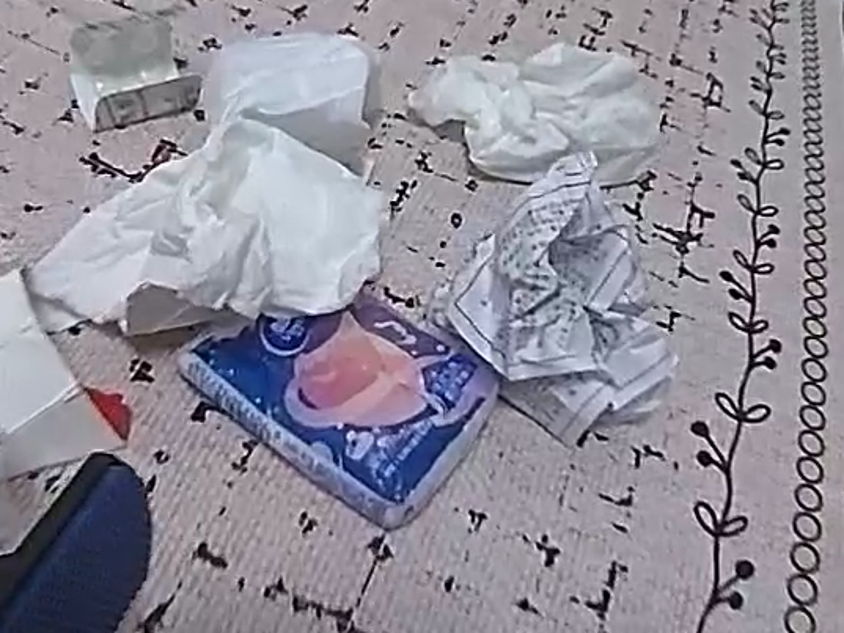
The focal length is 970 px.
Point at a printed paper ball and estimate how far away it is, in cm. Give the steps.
Position in the image: (558, 294)
Edges: (501, 222), (656, 401)
Span in the image = sqrt((656 - 501)**2 + (401 - 222)**2) = 237 px
True span ~ 6.9 cm
Depth = focal length * true span / span in the image = 970 * 6.9 / 237 = 28.2 cm
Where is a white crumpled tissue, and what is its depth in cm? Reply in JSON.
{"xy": [242, 233], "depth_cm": 22.5}
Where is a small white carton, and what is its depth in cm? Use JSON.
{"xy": [7, 357], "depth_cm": 20.5}
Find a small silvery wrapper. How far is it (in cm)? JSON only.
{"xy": [124, 65], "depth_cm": 32.3}
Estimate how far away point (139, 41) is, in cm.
32.5
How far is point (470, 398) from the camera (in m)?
0.26
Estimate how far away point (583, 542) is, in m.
0.25
